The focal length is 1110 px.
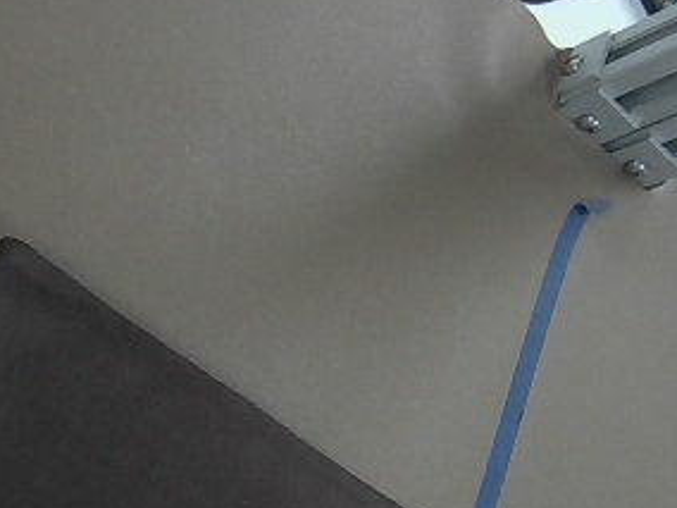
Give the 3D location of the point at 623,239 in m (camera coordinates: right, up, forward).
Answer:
(0.124, 0.006, 0.502)

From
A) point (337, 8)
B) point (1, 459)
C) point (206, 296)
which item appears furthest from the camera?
point (337, 8)

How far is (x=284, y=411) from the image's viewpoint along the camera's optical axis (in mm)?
369

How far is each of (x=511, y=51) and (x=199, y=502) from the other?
244 mm

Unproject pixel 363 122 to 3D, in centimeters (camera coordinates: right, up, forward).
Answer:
(0.9, 4.9, 42.2)

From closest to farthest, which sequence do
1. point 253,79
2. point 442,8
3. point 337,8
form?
1. point 253,79
2. point 337,8
3. point 442,8

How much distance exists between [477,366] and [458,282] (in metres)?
0.03

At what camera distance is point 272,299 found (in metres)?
0.38

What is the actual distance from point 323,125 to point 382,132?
0.094 ft

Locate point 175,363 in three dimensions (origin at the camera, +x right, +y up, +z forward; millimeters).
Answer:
(-52, -35, 346)

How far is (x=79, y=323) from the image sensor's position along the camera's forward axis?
0.33 meters

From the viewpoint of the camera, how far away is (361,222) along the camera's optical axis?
410 millimetres

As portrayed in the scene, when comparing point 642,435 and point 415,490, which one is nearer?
point 415,490

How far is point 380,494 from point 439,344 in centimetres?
6.5

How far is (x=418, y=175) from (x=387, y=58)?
47mm

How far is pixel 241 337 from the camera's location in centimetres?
36.6

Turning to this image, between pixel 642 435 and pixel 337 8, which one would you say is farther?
pixel 642 435

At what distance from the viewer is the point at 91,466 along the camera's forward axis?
1.049 ft

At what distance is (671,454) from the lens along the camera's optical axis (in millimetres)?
488

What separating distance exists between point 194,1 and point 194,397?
0.451 ft

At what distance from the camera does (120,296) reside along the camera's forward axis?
34.1 cm

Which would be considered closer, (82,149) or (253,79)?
(82,149)

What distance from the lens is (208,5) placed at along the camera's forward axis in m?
0.39
